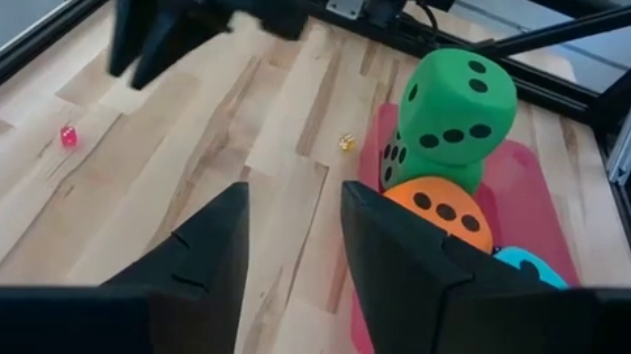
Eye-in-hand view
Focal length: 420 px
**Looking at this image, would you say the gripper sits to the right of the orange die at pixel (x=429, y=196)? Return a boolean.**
false

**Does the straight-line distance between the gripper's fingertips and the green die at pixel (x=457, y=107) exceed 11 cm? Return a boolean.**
true

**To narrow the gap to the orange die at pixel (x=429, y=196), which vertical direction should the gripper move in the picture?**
down

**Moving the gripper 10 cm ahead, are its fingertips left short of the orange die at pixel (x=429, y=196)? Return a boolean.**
true

